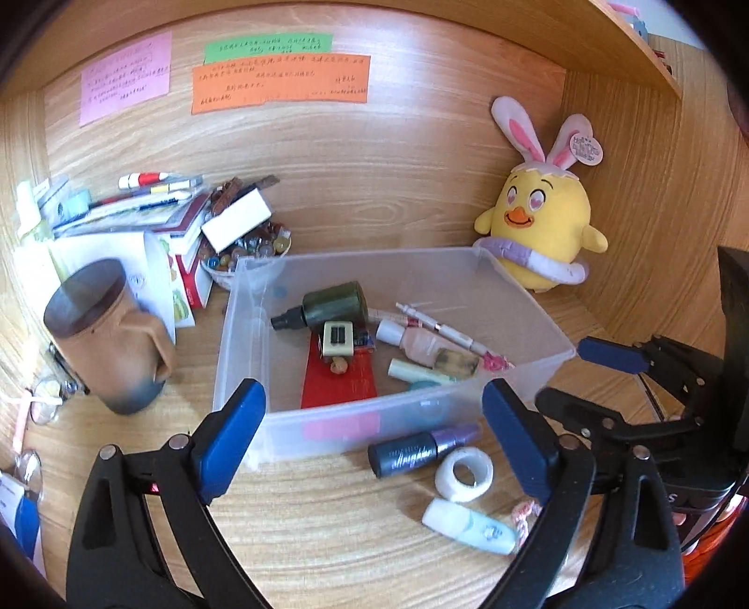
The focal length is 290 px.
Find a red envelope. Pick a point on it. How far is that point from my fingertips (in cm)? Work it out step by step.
Where the fingertips would meet: pixel (373, 378), depth ≈ 13.1 cm
Red envelope: pixel (340, 379), depth ≈ 21.8 cm
Ahead = object depth − fingertip depth = 21.8 − 13.1 = 8.7 cm
Right of the fingertips ≈ -2.6 cm
Down from the fingertips ≈ 2.4 cm
Total distance = √(ahead² + right² + down²) = √(8.7² + (-2.6)² + 2.4²) = 9.4 cm
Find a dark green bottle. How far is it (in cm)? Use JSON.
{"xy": [335, 306], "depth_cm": 25.0}
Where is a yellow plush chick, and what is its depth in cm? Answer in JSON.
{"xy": [538, 225], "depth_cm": 30.5}
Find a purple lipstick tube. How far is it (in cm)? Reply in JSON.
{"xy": [417, 452], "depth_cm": 17.5}
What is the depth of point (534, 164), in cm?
31.4
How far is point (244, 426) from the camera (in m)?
0.088
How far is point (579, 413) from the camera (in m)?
0.112
